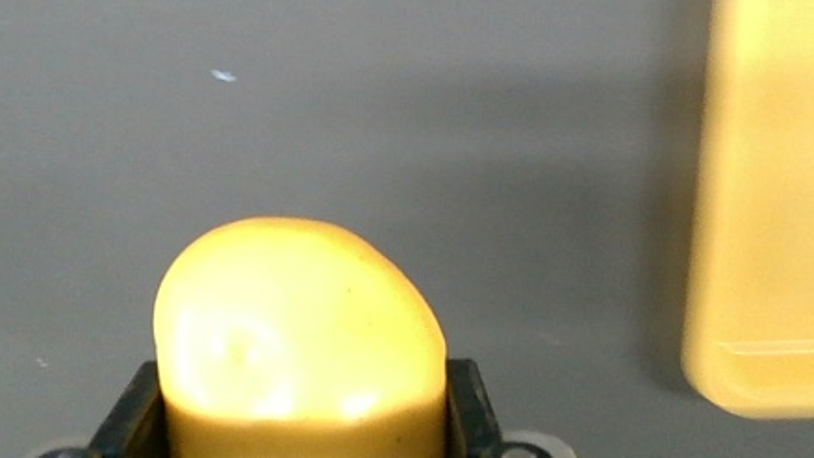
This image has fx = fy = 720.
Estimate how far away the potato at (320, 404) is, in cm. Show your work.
Actual size ~ 5.5 cm
Opposite edges: (166, 415), (445, 396)
Size in pixels = sqrt((445 - 166)**2 + (415 - 396)**2) = 280 px
Distance = focal length * actual size / size in pixels = 720 * 5.5 / 280 = 14.1 cm
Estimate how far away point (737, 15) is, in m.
0.339
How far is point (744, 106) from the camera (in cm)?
35.0
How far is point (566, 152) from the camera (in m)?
0.389
